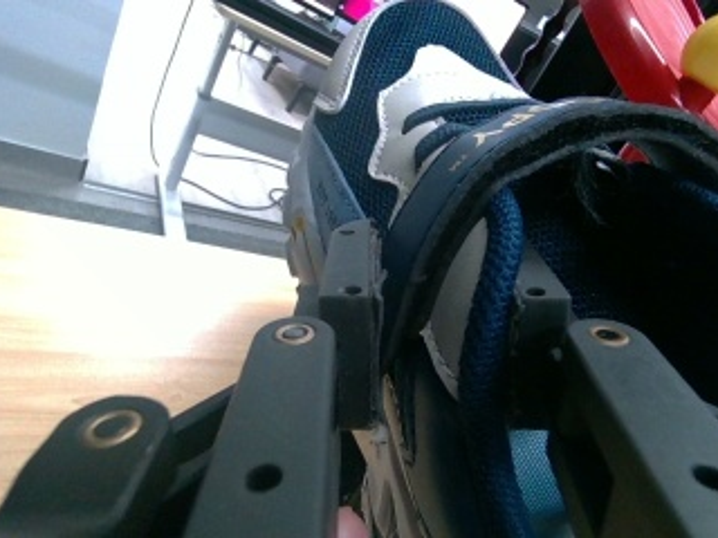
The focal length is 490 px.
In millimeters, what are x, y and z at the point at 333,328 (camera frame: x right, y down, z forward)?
(-4, 10, 83)

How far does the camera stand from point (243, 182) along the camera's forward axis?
7.055 ft

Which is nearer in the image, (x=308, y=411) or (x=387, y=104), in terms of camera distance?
(x=308, y=411)

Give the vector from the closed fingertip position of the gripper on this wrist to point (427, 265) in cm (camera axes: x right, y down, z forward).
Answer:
(-0.5, -0.3, -2.5)

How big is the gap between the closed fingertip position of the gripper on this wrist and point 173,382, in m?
0.304

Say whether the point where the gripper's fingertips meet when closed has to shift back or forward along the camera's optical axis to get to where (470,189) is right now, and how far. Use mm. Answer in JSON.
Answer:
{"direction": "back", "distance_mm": 29}

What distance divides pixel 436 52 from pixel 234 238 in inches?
66.65

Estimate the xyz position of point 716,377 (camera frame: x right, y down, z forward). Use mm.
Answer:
(70, 21, 90)

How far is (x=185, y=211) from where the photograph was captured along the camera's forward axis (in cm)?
175.8

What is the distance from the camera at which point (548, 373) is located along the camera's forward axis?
3.14 inches

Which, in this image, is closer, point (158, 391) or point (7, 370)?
point (7, 370)

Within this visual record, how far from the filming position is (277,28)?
0.986 meters

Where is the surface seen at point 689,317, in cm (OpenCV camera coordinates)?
(6.7, 1.0, 9.4)

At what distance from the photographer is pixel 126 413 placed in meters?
0.064

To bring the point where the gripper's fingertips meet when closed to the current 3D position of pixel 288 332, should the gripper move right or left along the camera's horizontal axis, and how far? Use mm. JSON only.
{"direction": "left", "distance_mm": 29}

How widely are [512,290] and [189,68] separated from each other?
182.1 cm

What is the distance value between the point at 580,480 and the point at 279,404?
45mm

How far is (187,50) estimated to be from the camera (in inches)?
65.42

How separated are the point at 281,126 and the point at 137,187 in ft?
1.794

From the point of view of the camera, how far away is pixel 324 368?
0.226 ft

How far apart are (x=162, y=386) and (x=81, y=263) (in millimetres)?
138

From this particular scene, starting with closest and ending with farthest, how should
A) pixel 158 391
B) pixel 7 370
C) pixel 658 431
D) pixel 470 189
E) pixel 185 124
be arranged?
1. pixel 658 431
2. pixel 470 189
3. pixel 7 370
4. pixel 158 391
5. pixel 185 124

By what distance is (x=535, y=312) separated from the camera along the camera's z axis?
78 millimetres

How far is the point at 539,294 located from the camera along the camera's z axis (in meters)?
0.081

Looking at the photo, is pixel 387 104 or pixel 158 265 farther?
pixel 158 265

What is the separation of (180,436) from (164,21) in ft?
6.236

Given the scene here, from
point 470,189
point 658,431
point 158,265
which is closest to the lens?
point 658,431
